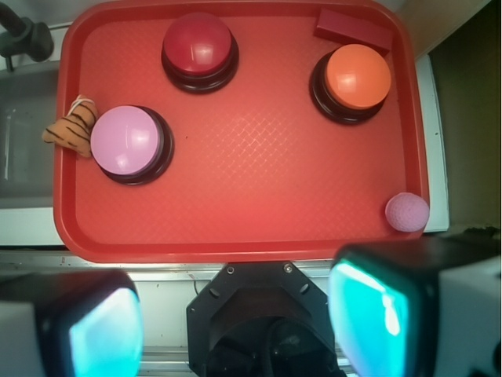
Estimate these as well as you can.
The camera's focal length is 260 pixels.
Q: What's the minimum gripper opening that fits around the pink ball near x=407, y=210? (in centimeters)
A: The pink ball near x=407, y=210: about 4.5 cm.
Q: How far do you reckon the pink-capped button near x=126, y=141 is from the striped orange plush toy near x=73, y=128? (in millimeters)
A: Roughly 57 mm in a straight line.
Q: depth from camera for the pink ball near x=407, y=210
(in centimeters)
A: I'd estimate 26.2 cm.
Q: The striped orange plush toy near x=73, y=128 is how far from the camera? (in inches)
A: The camera is 9.9 in from the striped orange plush toy near x=73, y=128.
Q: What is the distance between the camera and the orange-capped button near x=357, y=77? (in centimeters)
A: The camera is 25.6 cm from the orange-capped button near x=357, y=77.
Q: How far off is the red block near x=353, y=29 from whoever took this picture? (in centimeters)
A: 28.1 cm from the camera.
